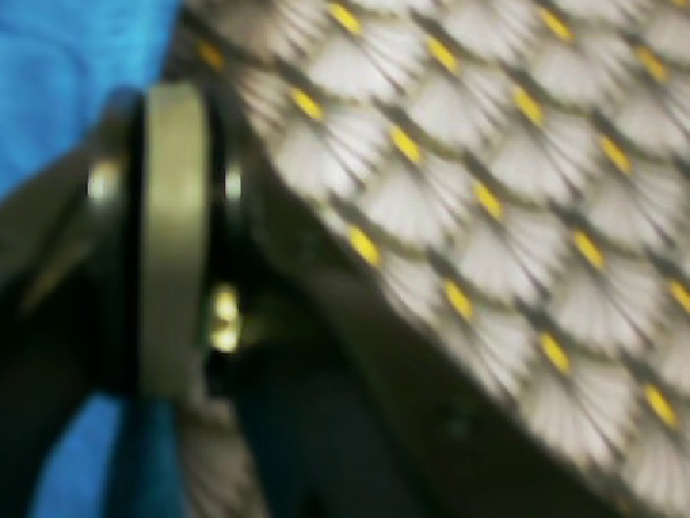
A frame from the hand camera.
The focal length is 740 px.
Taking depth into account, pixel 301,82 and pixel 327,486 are 12.3 cm apart.
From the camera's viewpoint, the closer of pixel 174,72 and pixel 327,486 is pixel 327,486.
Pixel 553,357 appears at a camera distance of 19.1 cm.
